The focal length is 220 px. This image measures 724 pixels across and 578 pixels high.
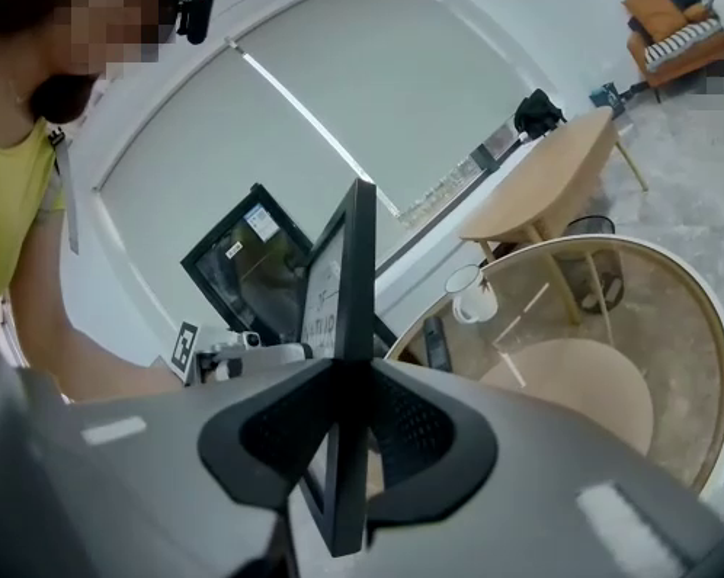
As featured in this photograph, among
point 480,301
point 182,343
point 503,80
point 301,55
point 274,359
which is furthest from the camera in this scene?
point 503,80

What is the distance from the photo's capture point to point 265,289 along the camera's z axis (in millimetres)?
657

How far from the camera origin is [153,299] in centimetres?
129.1

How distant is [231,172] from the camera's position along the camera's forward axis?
116.5 centimetres

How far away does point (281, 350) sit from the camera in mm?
171

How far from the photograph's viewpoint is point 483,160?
132.8 centimetres

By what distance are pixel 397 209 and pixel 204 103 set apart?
5.328ft

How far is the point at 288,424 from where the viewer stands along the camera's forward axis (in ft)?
0.254

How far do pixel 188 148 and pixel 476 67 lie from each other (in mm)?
2294

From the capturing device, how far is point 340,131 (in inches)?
45.48

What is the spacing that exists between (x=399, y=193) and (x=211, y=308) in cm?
150.6

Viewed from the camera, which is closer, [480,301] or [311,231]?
[480,301]

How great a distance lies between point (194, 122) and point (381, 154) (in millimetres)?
1396

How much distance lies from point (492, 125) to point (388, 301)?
4.871 feet

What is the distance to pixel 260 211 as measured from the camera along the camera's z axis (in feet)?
1.963

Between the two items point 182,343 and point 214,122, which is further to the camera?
point 214,122

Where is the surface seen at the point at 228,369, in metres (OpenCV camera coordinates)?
(-0.114, 0.074, 0.172)

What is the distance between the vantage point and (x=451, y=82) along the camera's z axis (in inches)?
43.37

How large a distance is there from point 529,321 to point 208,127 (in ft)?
6.633

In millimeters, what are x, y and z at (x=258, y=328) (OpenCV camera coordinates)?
(-331, 136, 667)

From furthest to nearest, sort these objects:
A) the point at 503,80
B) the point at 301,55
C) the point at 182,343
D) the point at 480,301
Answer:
the point at 503,80 → the point at 301,55 → the point at 480,301 → the point at 182,343

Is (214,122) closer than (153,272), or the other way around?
(214,122)

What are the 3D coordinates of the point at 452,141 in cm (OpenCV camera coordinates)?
(63.4, -97.5, 121.7)
